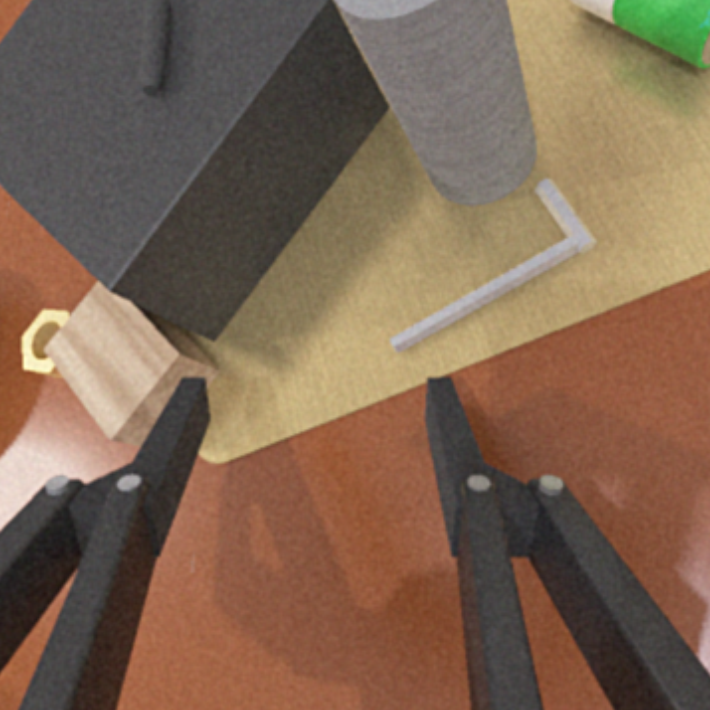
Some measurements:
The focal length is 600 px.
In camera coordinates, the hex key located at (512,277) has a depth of 7 inches.
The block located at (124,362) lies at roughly 8 inches from the camera.
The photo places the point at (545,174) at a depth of 8 inches.
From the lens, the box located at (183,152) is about 7 inches away.
